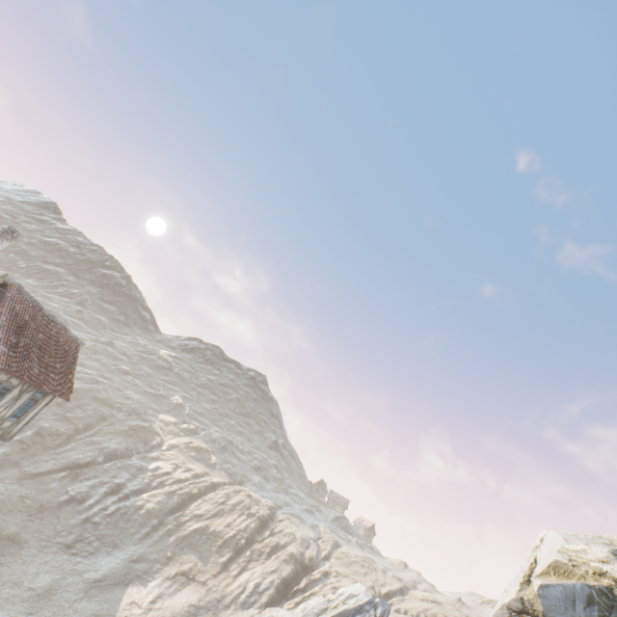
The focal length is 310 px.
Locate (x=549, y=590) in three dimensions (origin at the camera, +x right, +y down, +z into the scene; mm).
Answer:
(11640, 13647, 14930)

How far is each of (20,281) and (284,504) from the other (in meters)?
85.3

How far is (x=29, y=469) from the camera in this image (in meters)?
31.1

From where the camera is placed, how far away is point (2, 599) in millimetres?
20625

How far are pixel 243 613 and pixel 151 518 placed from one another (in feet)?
45.2

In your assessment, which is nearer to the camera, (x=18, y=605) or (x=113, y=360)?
(x=18, y=605)

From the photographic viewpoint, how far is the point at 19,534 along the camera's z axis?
83.2 feet

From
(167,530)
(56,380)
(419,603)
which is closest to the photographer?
(56,380)

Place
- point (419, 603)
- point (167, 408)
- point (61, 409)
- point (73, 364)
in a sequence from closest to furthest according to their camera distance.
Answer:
1. point (73, 364)
2. point (419, 603)
3. point (61, 409)
4. point (167, 408)

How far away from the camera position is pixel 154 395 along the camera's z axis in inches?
2670

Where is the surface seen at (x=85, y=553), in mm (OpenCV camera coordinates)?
(-19657, 21610, 27172)

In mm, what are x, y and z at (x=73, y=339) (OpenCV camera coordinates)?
(-15100, 2015, 19844)

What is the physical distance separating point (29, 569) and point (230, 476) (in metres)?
33.2

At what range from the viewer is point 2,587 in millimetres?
21359

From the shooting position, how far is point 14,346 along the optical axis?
1423 centimetres

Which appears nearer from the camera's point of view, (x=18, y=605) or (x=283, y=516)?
(x=18, y=605)

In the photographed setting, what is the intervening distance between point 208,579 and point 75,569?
467 inches

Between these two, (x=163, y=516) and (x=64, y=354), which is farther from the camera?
(x=163, y=516)

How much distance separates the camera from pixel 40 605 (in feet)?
70.6

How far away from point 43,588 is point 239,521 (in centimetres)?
2194

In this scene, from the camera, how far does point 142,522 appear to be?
3303 centimetres

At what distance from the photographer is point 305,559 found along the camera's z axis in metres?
39.3

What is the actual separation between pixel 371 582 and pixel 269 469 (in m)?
38.5
